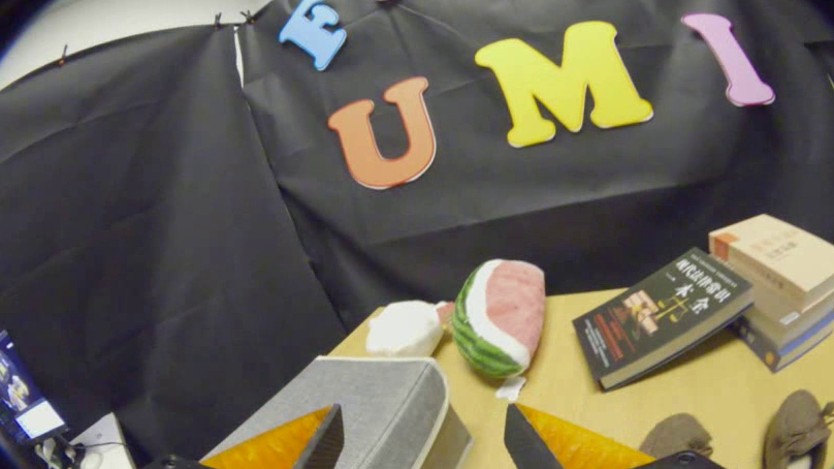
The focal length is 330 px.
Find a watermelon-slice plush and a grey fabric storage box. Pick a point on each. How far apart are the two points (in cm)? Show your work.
Watermelon-slice plush: at (500, 303), depth ~ 52.2 cm
Grey fabric storage box: at (408, 437), depth ~ 28.4 cm
Difference across the image ~ 17.9 cm
Depth difference = 52.2 - 28.4 = 23.8 cm
Straight-line distance = sqrt(difference across the image**2 + depth difference**2) = sqrt(17.9**2 + 23.8**2) = 29.8 cm
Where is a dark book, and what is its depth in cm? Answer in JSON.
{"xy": [637, 331], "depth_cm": 41.6}
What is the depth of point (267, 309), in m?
0.984
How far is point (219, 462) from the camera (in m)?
0.073
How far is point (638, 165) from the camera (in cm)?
61.2
